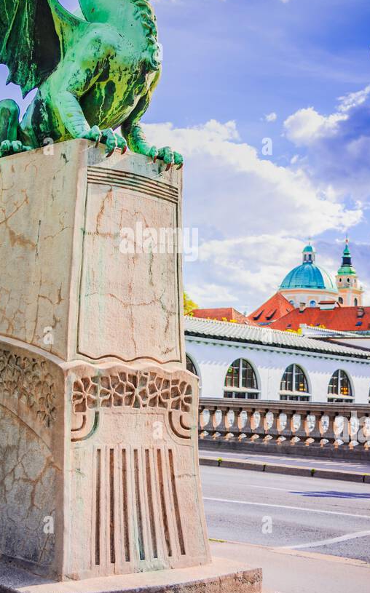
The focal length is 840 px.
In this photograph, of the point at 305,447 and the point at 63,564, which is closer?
the point at 63,564

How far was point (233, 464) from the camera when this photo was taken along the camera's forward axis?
52.6 feet

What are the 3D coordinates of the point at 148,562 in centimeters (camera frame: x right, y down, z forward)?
(-19, 136, 432)

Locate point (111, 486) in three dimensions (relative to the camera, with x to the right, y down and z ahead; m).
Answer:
(-0.38, 0.98, 4.32)

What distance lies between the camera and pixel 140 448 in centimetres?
450

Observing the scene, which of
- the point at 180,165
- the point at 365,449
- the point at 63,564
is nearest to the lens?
the point at 63,564

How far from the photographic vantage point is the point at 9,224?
4.93 meters

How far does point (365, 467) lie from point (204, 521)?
11.8 m

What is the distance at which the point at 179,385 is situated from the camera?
4.73m

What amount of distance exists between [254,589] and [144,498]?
2.52 feet

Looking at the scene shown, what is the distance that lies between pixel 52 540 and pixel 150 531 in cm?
55

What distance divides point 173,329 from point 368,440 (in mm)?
13927

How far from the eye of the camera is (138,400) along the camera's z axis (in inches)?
177

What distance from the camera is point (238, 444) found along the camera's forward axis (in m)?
19.1

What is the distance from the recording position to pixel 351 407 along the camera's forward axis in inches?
721

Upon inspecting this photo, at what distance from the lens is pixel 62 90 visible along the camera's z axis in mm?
5055

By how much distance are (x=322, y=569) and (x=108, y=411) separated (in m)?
2.74

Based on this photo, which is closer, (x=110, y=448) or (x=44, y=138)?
(x=110, y=448)

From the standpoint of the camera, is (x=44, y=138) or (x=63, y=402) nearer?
(x=63, y=402)

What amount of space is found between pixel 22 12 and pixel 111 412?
2845 millimetres

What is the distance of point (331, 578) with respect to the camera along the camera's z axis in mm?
5890

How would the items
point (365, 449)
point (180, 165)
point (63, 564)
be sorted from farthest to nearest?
point (365, 449), point (180, 165), point (63, 564)

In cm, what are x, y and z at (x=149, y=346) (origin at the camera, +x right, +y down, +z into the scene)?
(-20, 28, 466)
